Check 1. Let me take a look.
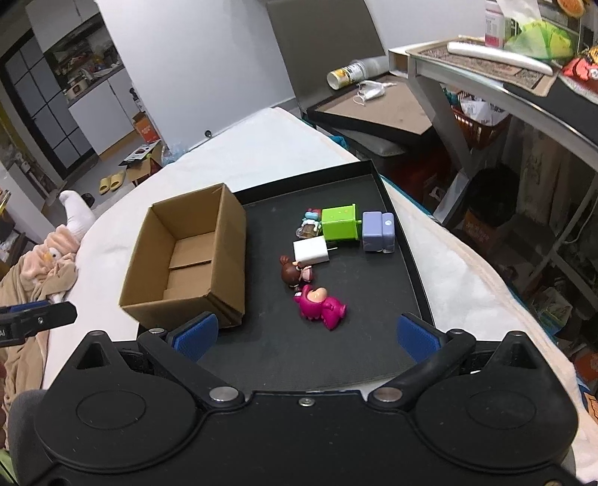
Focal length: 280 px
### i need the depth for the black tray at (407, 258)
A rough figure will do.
About 14 inches

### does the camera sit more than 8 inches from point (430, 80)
Yep

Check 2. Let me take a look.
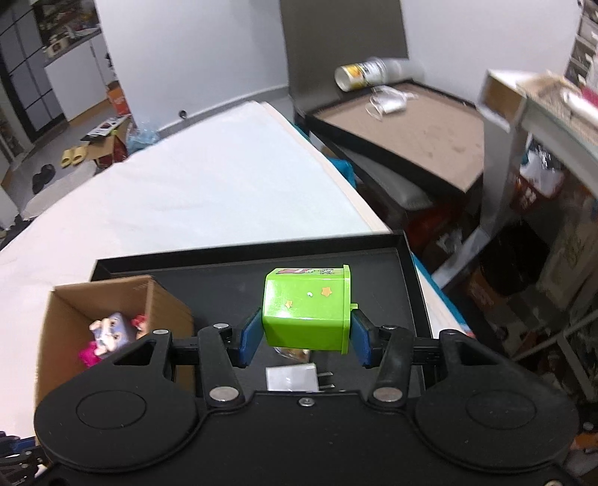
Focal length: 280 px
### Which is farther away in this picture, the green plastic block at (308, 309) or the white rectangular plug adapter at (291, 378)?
The white rectangular plug adapter

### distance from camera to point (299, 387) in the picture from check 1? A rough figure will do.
About 12 inches

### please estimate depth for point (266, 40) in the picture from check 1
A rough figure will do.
About 53 inches

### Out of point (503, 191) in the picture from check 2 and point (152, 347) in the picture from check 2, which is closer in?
Point (152, 347) in the picture from check 2

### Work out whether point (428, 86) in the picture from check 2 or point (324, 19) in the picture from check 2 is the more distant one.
Point (428, 86) in the picture from check 2

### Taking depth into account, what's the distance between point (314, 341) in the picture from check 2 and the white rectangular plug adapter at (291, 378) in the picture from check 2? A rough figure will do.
About 5 inches

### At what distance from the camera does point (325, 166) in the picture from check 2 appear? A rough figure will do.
About 17 inches

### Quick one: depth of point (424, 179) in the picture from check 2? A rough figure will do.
About 15 inches

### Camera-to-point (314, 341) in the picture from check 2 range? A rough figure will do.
About 5 inches

